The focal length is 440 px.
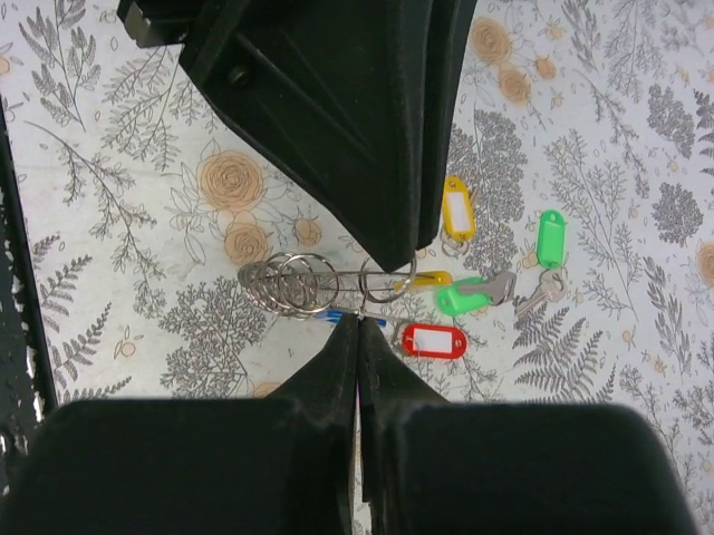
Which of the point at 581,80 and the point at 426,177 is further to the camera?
the point at 581,80

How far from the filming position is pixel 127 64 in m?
0.261

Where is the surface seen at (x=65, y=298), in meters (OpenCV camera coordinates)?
(-0.162, 0.014, 0.237)

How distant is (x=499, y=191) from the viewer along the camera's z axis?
0.332m

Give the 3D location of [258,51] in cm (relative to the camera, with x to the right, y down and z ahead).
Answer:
(-2.6, -5.5, 10.9)

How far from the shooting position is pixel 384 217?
12.7 cm

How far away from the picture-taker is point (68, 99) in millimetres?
249

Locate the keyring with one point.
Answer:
[335, 273]

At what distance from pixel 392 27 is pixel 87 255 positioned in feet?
0.733

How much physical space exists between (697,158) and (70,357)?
0.526m

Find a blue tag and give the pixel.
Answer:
[336, 315]

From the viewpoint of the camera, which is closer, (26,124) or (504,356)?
(26,124)

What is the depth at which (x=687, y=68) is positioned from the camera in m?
0.416

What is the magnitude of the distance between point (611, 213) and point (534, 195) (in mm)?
79

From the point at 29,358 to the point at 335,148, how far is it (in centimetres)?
21.5

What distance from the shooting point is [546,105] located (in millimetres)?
356

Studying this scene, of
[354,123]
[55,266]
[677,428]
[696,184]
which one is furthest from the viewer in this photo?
[696,184]

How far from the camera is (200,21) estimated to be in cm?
10.7

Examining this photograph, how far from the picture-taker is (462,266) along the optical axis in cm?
31.4
